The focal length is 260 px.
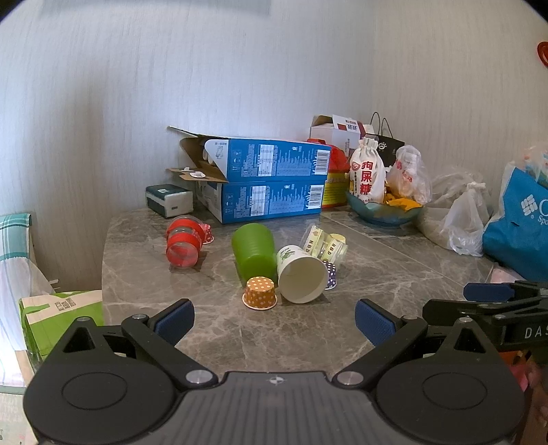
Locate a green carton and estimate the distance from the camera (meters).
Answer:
(62, 315), 0.331 meters

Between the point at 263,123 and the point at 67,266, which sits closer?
the point at 67,266

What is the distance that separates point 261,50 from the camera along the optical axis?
690 mm

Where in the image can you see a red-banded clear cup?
(183, 241)

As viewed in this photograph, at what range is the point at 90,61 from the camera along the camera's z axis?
1.411ft

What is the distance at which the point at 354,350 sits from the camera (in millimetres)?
275

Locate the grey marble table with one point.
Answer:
(308, 339)

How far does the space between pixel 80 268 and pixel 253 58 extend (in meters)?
0.898

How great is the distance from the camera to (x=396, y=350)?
7.1cm

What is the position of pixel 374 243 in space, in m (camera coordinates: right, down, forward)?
(0.239, 0.001, 0.574)

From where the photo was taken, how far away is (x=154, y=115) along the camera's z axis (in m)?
0.619

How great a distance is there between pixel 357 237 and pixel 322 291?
295mm

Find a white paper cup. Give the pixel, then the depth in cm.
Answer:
(301, 276), 34.1 cm

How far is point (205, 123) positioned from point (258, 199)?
33.0cm

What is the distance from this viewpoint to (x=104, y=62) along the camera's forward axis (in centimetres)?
45.7

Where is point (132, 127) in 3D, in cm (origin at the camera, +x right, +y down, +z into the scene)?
(-40.7, -33.0, 59.8)

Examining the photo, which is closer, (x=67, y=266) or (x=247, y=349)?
(x=247, y=349)

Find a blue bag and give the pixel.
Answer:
(521, 223)

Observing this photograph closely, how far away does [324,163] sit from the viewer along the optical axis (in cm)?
69.0

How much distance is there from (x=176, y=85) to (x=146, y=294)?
0.613m

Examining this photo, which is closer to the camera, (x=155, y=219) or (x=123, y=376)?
(x=123, y=376)

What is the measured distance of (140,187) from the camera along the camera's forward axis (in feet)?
2.242

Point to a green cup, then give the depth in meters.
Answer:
[253, 252], 0.376 meters
